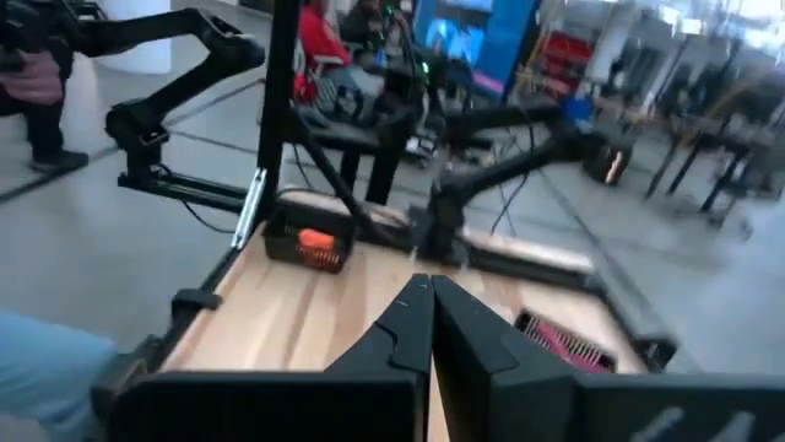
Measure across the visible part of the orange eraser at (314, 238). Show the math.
Real size ≈ 6.2 cm
Endpoints: (299, 237), (334, 241)
Size in pixels = √((334 - 299)² + (241 - 237)²) = 35 px
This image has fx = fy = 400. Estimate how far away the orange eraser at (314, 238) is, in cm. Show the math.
Distance from the camera = focal length · real size / size in pixels = 400 · 6.2 / 35 = 70.9 cm
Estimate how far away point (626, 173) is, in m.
5.236
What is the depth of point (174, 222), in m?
2.136
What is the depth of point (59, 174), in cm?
224.8
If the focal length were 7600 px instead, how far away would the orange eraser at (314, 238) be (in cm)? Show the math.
Distance from the camera = focal length · real size / size in pixels = 7600 · 6.2 / 35 = 1346.3 cm
